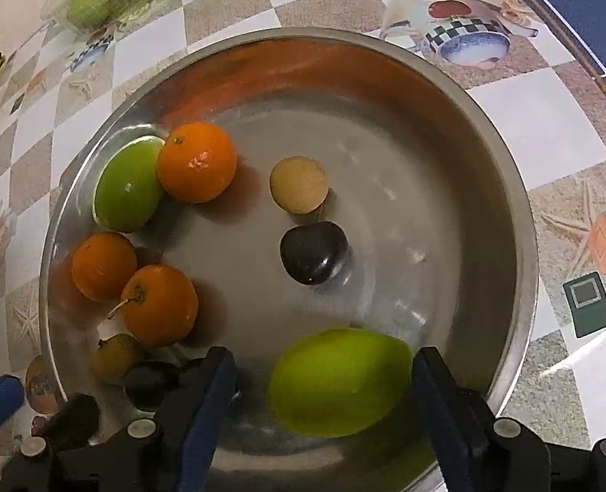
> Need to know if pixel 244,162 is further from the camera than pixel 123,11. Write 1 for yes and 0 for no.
0
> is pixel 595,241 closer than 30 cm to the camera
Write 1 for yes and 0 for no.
1
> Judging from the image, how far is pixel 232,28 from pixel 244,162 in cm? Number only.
11.4
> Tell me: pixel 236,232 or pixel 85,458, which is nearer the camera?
pixel 85,458
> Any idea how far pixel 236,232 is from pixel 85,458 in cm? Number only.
12.6
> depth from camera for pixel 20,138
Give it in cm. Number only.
27.3
